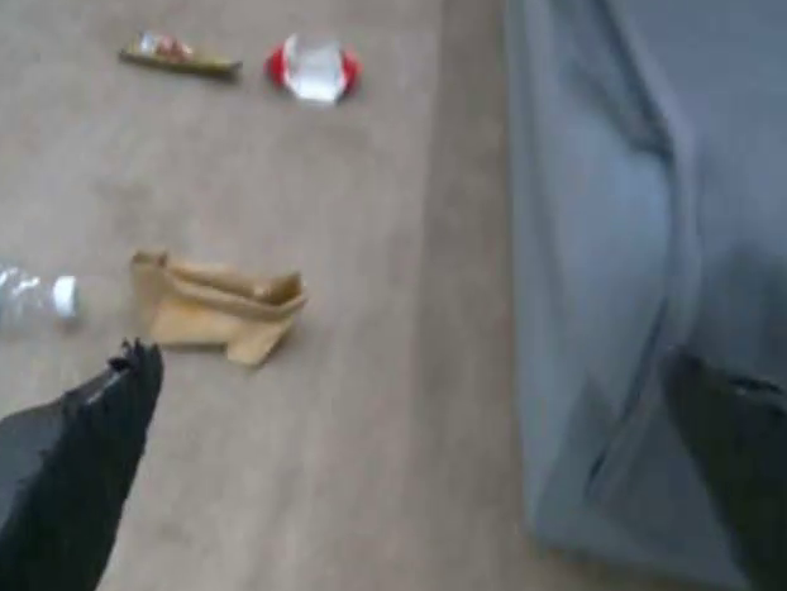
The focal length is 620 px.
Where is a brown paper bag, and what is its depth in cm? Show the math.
Position in the image: (214, 309)
Edge pixels: (133, 297), (295, 322)
Size in pixels = sqrt((295 - 133)^2 + (322 - 297)^2) = 164 px
True size ≈ 17.4 cm
Depth = focal length * true size / size in pixels = 620 * 17.4 / 164 = 65.8 cm
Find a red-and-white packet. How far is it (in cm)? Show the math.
Position in the image: (313, 65)
Edge pixels: (266, 63), (359, 78)
Size in pixels = sqrt((359 - 266)^2 + (78 - 63)^2) = 94 px
True size ≈ 15.4 cm
Depth = focal length * true size / size in pixels = 620 * 15.4 / 94 = 101.6 cm
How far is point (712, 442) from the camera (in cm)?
11.0
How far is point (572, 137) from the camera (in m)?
0.461
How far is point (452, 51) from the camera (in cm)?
117.2
